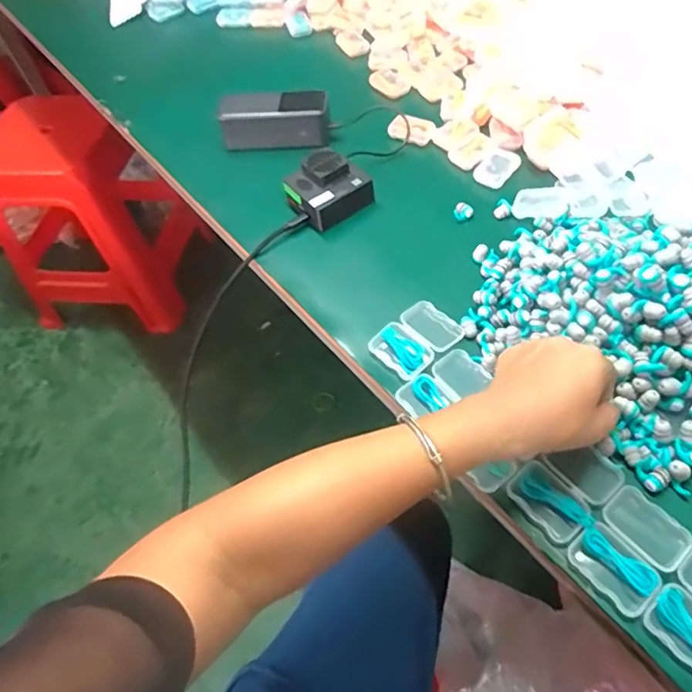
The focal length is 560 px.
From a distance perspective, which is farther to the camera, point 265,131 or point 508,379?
point 265,131

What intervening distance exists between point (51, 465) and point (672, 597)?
138.7 centimetres

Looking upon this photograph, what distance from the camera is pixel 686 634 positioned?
0.348 metres

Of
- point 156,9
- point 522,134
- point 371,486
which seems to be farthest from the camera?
point 156,9

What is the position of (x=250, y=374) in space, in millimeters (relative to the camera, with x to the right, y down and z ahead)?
(-235, 67, 1425)

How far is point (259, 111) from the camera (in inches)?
26.48

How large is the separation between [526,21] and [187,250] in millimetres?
1060

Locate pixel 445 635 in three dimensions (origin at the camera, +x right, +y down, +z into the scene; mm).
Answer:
(130, 368, 735)

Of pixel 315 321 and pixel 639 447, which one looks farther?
pixel 315 321

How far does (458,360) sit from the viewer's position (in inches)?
19.08

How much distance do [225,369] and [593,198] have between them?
104.8 centimetres

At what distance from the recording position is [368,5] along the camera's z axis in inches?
32.93

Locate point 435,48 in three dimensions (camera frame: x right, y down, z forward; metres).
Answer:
(0.130, -0.429, 0.763)

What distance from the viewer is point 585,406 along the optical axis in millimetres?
347

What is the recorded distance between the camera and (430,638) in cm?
54.8

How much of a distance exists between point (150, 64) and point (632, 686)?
1219 millimetres

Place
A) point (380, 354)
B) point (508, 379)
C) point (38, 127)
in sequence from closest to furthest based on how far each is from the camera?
point (508, 379) → point (380, 354) → point (38, 127)

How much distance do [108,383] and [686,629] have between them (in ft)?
4.603

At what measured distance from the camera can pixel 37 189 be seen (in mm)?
1294

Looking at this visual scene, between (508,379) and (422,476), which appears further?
(508,379)

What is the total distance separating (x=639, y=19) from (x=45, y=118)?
1.248 metres

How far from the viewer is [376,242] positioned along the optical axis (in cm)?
61.2

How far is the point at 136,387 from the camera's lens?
4.835ft
